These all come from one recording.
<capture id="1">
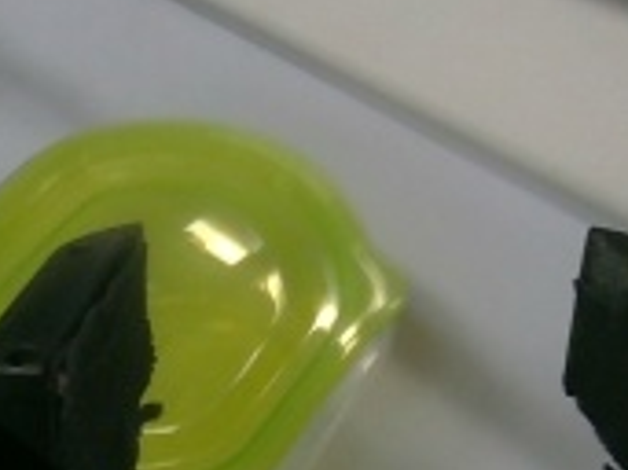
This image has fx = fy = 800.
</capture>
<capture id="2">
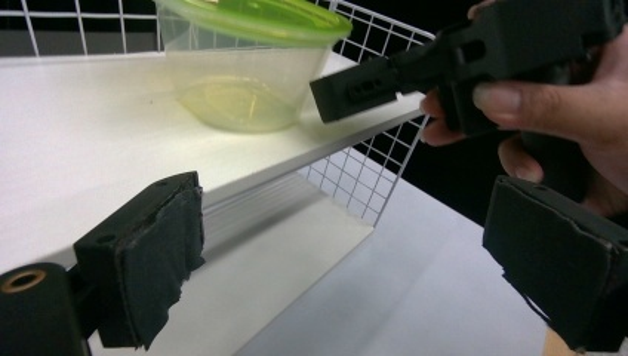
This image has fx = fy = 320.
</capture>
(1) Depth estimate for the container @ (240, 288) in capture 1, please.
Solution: That's 0.186 m.
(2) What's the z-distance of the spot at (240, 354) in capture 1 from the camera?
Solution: Roughly 0.174 m from the viewpoint.
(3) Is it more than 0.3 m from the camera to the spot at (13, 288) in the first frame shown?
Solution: No.
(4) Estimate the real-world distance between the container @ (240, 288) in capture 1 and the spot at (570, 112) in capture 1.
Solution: Best guess: 0.144 m.
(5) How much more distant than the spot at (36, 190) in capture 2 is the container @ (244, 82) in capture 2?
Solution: Roughly 0.051 m.
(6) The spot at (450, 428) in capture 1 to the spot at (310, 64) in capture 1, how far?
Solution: They're about 0.150 m apart.
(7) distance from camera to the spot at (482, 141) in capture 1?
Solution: I'd estimate 0.268 m.
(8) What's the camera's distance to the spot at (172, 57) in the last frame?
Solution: I'd estimate 0.172 m.
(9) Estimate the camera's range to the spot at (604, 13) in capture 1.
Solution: Somewhere near 0.299 m.
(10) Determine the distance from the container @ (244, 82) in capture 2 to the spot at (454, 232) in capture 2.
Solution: That's roughly 0.432 m.
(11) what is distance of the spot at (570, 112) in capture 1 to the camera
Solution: Estimated at 0.271 m.
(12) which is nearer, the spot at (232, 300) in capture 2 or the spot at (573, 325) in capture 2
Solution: That would be the spot at (573, 325) in capture 2.
